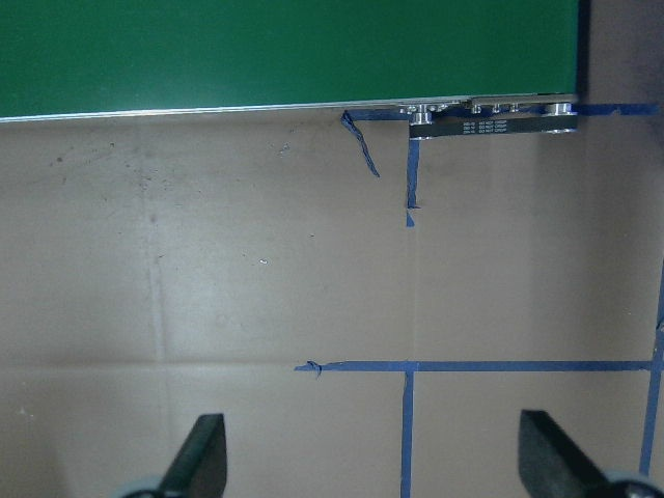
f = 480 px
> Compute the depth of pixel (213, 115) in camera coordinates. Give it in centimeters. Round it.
about 43 cm
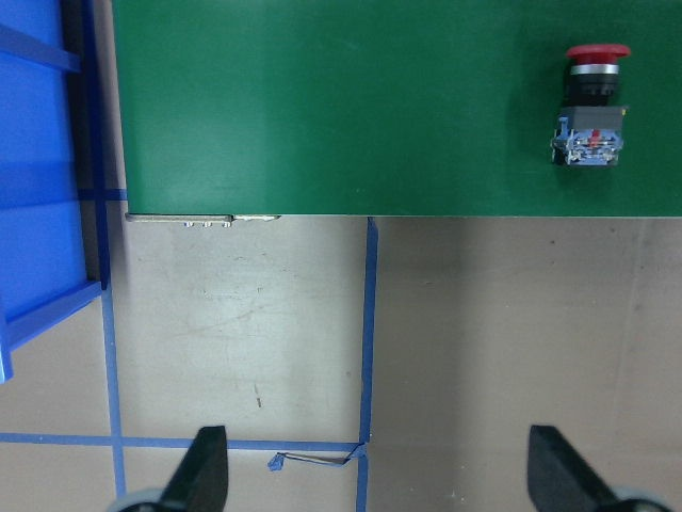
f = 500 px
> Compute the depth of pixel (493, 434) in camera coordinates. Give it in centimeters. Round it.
about 49 cm
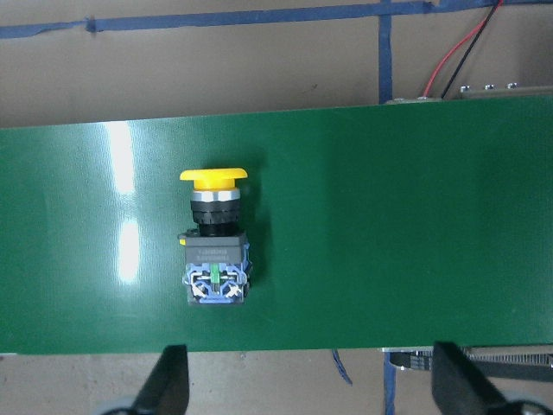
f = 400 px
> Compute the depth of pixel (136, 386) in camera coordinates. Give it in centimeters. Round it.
about 33 cm
